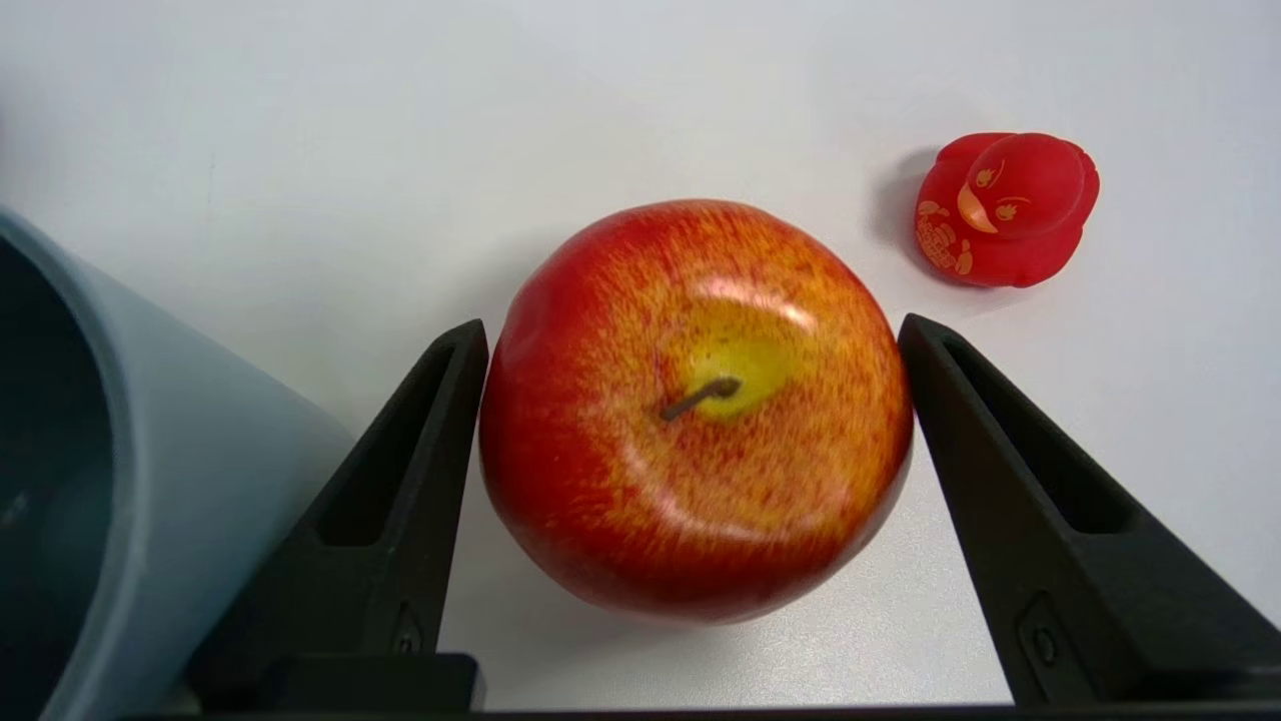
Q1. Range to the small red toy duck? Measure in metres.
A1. The depth is 0.165 m.

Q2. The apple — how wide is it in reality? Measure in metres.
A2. Probably around 0.065 m.

